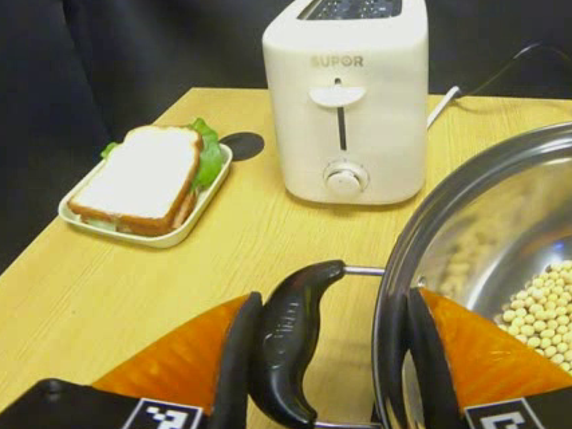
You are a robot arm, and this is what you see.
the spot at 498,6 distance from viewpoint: 44.1 centimetres
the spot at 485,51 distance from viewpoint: 49.0 centimetres
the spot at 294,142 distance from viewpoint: 31.0 centimetres
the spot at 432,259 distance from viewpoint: 17.7 centimetres
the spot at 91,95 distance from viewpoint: 64.8 centimetres
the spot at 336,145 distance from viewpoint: 29.8 centimetres
